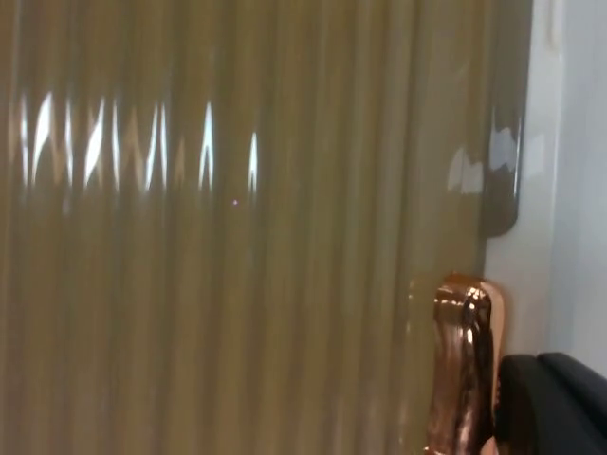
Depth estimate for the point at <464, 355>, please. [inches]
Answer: Depth: 5.0 in.
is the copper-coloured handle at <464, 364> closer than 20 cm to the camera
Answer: yep
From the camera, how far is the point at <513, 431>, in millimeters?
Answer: Around 109 mm.
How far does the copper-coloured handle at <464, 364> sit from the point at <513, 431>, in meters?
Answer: 0.020 m
